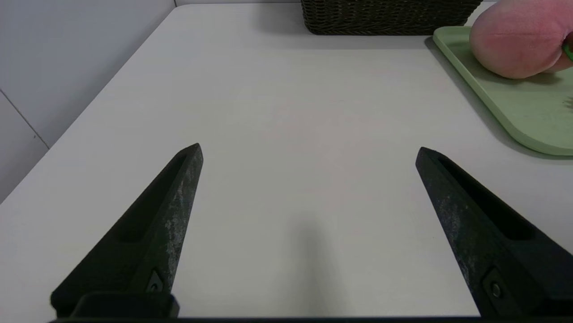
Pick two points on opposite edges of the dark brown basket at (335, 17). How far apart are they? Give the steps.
True size ≈ 23.3 cm
Edge pixels: (304, 17), (468, 17)
Size in pixels = 468 − 304 = 164 px
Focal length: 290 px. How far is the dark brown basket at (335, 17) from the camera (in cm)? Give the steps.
Distance from the camera = focal length × true size ÷ size in pixels = 290 × 23.3 ÷ 164 = 41.2 cm
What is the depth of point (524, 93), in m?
0.312
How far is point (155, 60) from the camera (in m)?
0.390
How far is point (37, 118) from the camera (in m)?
0.270
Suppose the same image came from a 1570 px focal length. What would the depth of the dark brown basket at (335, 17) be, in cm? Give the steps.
Distance from the camera = focal length × true size ÷ size in pixels = 1570 × 23.3 ÷ 164 = 223.1 cm
